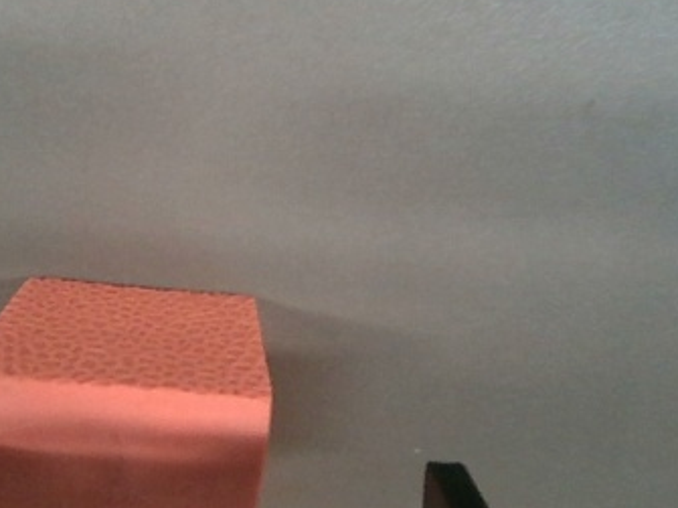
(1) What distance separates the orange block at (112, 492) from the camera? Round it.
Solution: 15 centimetres
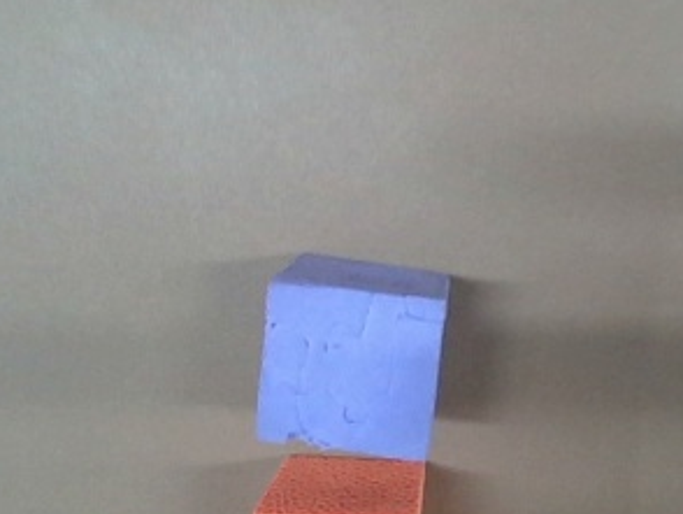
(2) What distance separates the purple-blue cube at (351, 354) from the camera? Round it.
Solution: 32 centimetres
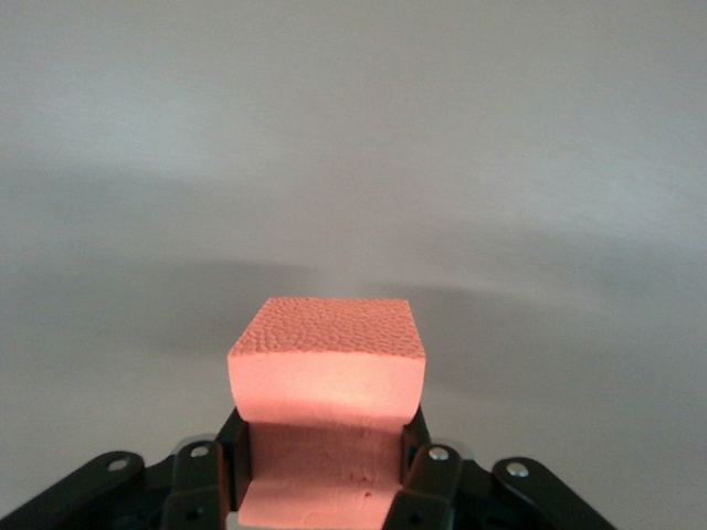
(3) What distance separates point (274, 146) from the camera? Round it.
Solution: 28 centimetres
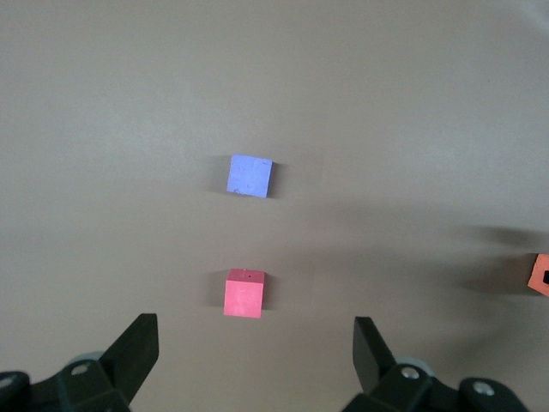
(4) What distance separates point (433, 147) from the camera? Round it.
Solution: 56 centimetres
